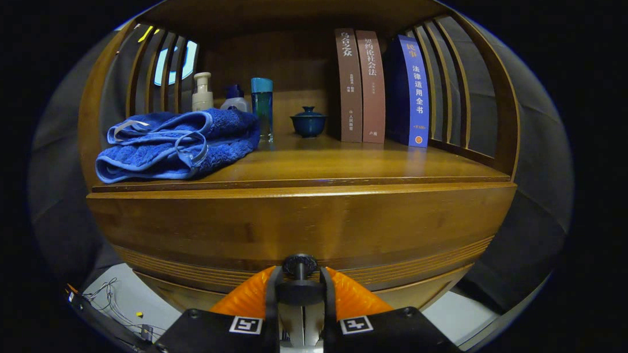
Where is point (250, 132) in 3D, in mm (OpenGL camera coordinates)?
(-87, 73, -248)

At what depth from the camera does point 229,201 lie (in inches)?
4.31

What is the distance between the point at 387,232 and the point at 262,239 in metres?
0.090

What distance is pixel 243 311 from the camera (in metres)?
0.067

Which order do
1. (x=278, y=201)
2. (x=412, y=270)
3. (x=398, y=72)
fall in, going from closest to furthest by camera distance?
(x=278, y=201), (x=412, y=270), (x=398, y=72)

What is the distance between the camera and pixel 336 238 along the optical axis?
124 millimetres

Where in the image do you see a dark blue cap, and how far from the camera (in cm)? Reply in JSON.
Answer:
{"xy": [233, 93], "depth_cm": 33.7}

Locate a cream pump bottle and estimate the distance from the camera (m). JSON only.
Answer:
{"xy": [202, 93], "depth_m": 0.306}

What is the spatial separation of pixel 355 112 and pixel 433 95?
18.8 cm

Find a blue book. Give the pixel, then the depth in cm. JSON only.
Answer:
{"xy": [412, 91], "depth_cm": 27.4}

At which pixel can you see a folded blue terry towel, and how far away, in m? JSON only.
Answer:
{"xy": [177, 144], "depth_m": 0.124}

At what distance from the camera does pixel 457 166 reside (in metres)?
0.171

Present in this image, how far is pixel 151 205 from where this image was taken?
0.347 feet

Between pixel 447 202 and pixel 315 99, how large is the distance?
425mm

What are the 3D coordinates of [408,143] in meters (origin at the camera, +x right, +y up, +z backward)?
(0.174, 0.073, -0.315)

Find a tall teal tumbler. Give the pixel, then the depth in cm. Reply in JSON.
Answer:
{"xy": [262, 110], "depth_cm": 33.7}

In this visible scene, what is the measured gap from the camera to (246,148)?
218 millimetres

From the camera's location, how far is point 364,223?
121 millimetres

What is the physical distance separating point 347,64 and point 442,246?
0.336 metres

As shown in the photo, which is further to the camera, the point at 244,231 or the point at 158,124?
the point at 158,124

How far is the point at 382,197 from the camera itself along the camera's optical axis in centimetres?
11.6

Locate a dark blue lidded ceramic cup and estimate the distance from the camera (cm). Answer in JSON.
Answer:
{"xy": [308, 122], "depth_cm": 34.6}

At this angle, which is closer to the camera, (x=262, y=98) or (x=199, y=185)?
(x=199, y=185)
